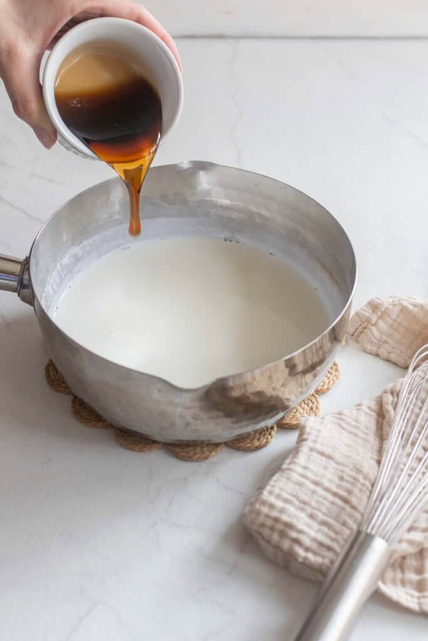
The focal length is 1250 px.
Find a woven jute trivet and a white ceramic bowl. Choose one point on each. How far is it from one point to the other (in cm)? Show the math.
Woven jute trivet: pixel (191, 447), depth: about 74.5 cm
White ceramic bowl: pixel (141, 50), depth: about 77.3 cm
Gap in the image plane: about 24.6 cm
Depth gap = 77.3 - 74.5 = 2.8 cm
Distance = sqrt(gap in the image plane^2 + depth gap^2) = sqrt(24.6^2 + 2.8^2) = 24.8 cm
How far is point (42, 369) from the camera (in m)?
0.800
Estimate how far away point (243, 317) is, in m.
0.839
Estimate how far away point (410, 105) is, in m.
1.076
